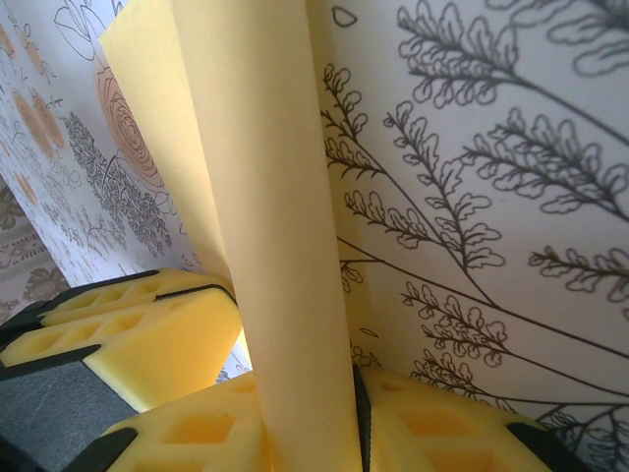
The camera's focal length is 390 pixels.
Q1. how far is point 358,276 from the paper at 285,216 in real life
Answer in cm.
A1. Approximately 2.8 cm.

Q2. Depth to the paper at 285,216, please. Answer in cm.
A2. Approximately 5.5 cm.

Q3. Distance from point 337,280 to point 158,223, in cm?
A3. Approximately 10.7 cm.

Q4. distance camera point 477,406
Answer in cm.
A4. Approximately 6.8 cm.

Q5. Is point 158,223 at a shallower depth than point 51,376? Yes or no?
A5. No.

